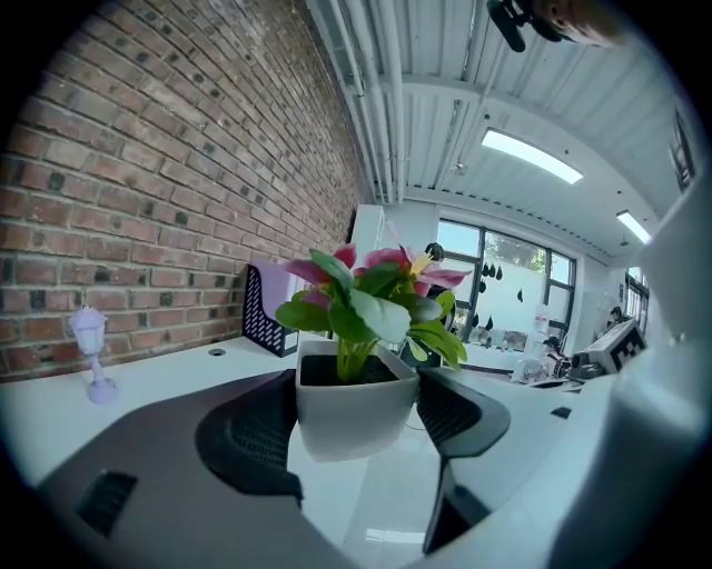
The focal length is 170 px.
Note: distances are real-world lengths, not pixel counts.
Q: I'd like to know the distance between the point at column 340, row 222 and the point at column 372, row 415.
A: roughly 160.5 centimeters
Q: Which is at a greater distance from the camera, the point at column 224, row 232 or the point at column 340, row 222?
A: The point at column 340, row 222 is the more distant one.
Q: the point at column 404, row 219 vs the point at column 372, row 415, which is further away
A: The point at column 404, row 219 is the farther one.
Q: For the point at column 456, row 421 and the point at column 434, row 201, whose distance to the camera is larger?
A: The more distant is the point at column 434, row 201.
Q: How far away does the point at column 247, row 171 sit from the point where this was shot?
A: Around 50.7 centimeters.
